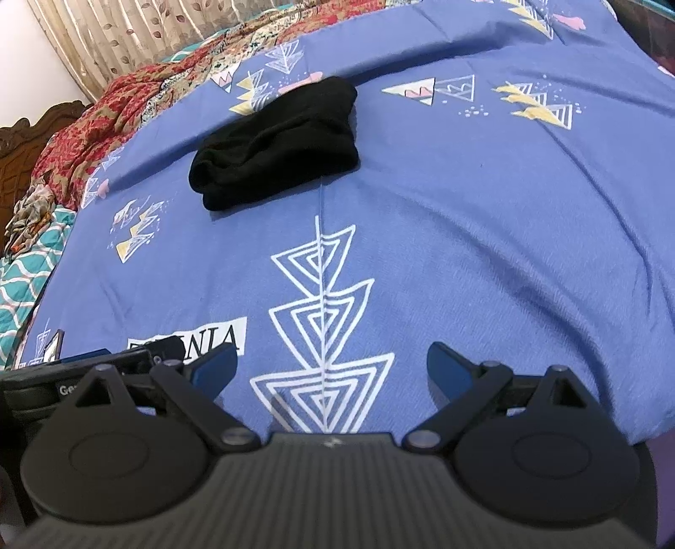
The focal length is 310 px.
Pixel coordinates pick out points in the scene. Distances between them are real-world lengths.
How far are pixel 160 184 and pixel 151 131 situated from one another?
22.0 centimetres

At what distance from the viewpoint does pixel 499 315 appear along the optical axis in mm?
167

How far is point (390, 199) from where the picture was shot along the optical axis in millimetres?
261

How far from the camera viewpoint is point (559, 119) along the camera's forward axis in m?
0.243

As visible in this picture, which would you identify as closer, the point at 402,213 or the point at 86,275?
the point at 402,213

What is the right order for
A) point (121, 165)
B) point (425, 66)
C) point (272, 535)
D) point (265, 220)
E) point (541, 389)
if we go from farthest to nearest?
point (121, 165) → point (425, 66) → point (265, 220) → point (541, 389) → point (272, 535)

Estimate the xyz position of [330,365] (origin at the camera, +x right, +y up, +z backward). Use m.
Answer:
(-0.002, -0.059, -0.194)

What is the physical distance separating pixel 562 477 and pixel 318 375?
0.548 feet

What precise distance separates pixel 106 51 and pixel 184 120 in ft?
3.440

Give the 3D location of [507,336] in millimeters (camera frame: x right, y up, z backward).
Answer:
(99, -36, -158)

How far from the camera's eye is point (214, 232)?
34.7 centimetres

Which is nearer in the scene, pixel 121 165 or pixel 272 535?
pixel 272 535

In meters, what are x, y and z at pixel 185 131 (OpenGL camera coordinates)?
(-0.306, 0.295, -0.553)

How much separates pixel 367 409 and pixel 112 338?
307mm

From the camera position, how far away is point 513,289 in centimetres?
16.8

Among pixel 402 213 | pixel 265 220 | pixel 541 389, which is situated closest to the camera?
pixel 541 389

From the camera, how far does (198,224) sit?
1.225ft

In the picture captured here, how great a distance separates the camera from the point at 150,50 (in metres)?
0.950

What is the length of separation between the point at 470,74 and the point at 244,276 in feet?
1.377

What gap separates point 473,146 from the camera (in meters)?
0.268

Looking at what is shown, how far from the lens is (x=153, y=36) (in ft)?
2.937

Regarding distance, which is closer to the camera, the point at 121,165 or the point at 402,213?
the point at 402,213

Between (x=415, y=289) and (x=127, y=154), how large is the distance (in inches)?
31.25
